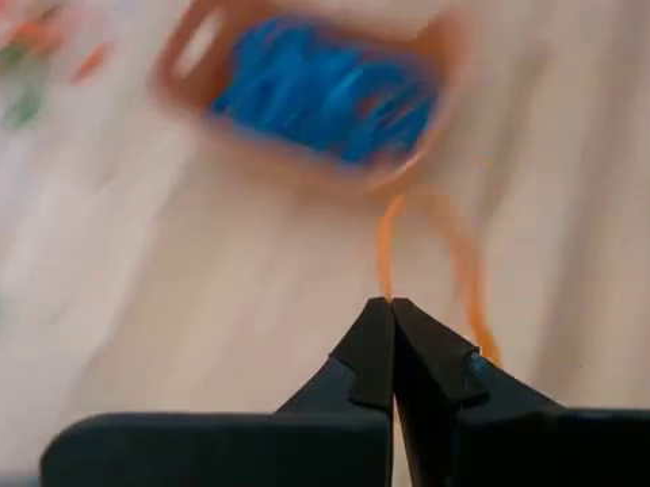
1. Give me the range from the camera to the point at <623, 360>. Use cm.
21.4cm
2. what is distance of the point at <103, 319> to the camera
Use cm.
27.1cm
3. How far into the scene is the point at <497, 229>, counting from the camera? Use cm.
24.2cm
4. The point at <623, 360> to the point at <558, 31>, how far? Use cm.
19.9cm
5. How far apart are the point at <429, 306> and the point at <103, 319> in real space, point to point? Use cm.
19.5cm
